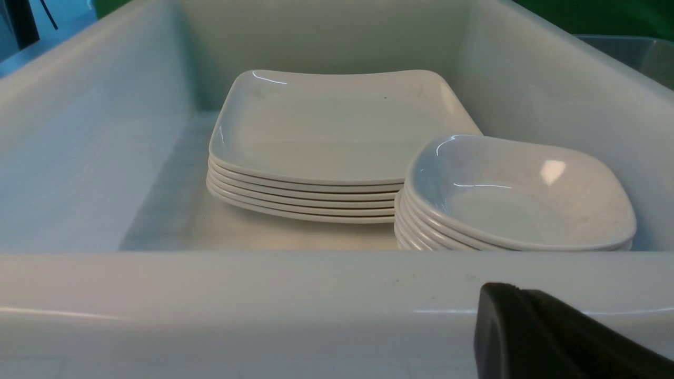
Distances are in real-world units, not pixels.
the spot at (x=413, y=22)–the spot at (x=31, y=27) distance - 73.1 centimetres
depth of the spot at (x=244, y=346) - 15.1 centimetres
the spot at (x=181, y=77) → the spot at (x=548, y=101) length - 37.3 centimetres
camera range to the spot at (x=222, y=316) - 14.8 centimetres
